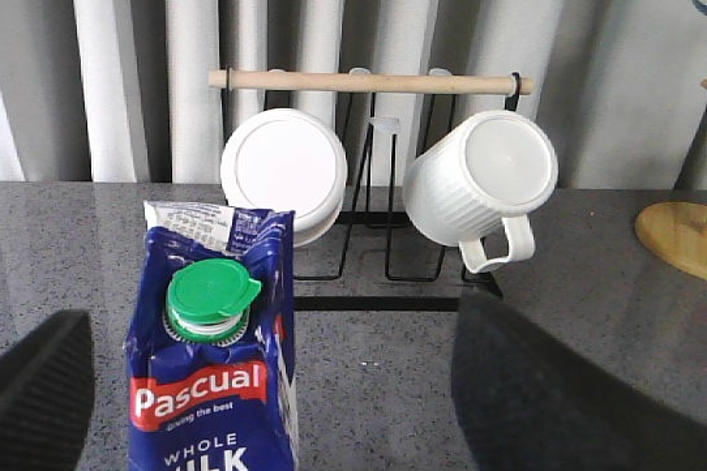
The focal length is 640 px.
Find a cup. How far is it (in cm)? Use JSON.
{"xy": [476, 183], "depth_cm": 42.3}
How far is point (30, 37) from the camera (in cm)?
59.8
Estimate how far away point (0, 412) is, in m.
0.076
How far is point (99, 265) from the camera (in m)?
0.549
